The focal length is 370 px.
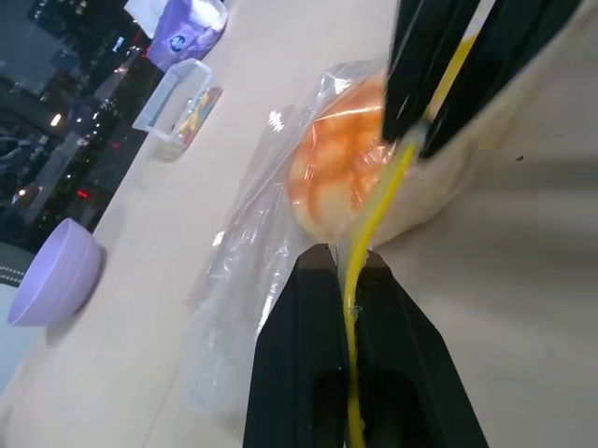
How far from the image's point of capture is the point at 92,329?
1.289 ft

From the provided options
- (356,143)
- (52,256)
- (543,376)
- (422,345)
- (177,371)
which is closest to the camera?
(422,345)

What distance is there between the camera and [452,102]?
0.074 metres

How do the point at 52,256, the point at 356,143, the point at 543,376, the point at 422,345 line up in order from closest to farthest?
the point at 422,345
the point at 543,376
the point at 356,143
the point at 52,256

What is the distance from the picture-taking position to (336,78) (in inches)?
9.23

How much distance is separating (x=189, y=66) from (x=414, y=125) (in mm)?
422

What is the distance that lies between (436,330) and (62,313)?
449 millimetres

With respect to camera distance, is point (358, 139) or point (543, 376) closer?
point (543, 376)

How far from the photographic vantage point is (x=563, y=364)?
112mm

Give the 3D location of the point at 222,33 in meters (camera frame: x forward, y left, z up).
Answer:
(0.560, 0.117, 0.301)

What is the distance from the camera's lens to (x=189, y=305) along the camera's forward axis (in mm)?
267

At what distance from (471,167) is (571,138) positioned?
0.037 m

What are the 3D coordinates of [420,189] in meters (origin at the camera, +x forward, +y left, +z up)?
(0.145, -0.048, 0.016)

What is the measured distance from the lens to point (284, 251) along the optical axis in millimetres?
198

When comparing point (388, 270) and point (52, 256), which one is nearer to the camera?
point (388, 270)

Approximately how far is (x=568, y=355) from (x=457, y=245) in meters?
0.055

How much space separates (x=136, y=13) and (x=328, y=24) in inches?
15.98

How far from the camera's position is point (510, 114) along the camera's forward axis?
16.2cm

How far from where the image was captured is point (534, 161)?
0.146 meters

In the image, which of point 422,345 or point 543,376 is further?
point 543,376

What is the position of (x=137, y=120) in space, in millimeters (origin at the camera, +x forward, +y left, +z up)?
(494, 217, 146)

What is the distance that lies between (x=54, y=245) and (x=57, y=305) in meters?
0.090

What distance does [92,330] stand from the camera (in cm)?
39.4
